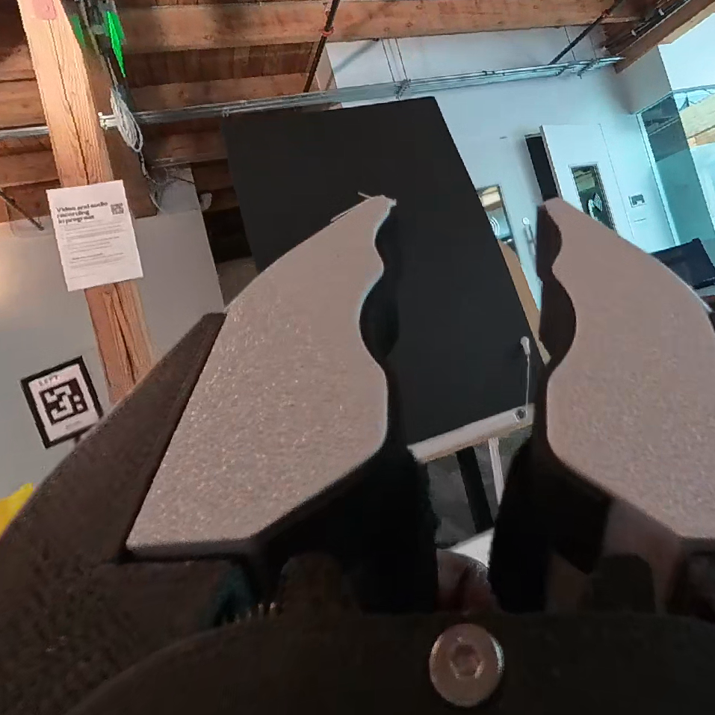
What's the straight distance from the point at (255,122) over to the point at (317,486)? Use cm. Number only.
75.6

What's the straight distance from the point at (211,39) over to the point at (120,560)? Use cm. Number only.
471.8

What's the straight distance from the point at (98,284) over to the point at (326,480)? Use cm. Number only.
291.4

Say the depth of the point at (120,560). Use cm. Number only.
7.1

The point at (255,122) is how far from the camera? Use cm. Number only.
75.0

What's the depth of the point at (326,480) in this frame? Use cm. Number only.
7.4

